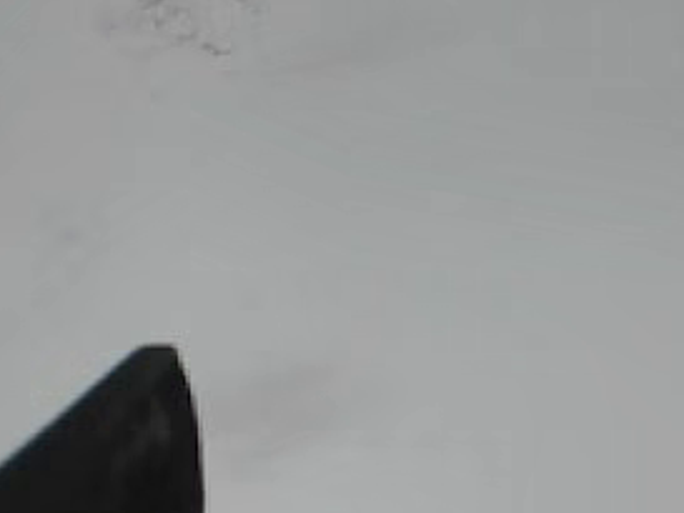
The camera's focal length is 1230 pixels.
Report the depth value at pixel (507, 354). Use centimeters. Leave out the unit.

38.0

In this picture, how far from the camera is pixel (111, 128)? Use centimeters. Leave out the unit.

46.9

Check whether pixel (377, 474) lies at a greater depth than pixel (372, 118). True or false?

False

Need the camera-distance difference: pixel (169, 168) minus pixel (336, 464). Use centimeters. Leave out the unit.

8.0

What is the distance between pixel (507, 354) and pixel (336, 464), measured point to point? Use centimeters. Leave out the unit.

6.1

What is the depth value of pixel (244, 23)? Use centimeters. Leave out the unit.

48.8

